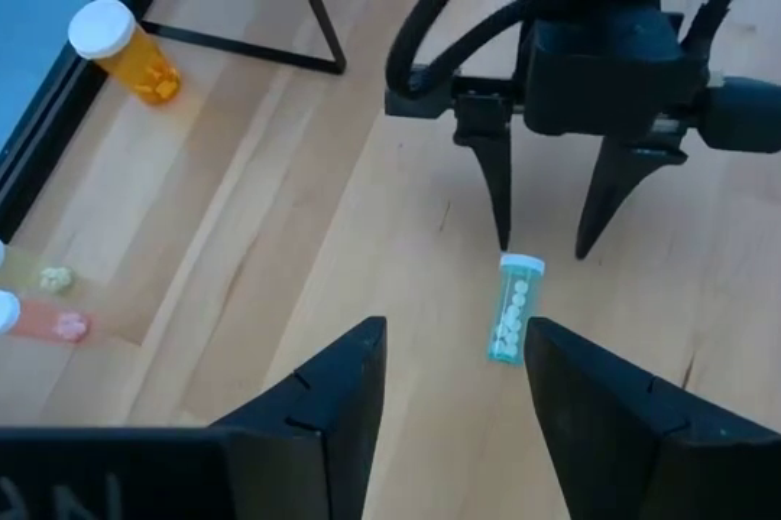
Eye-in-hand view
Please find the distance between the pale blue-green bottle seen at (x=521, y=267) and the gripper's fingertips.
181 millimetres
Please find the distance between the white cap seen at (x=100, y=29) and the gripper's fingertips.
347 millimetres
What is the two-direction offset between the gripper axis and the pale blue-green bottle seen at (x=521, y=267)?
55 millimetres right; 42 millimetres down
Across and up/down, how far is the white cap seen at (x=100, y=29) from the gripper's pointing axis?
220 millimetres left; 98 millimetres up
